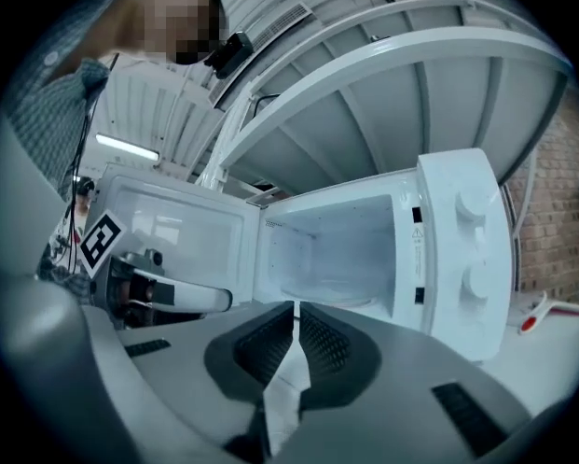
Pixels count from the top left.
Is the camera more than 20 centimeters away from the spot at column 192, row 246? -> yep
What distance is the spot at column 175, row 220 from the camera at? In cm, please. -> 22.4 centimeters
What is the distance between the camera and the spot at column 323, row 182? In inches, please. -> 19.3 inches
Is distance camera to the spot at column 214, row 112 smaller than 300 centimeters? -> yep
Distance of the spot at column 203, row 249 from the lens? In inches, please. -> 10.3 inches
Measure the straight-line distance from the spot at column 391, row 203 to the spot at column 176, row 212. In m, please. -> 0.375 meters
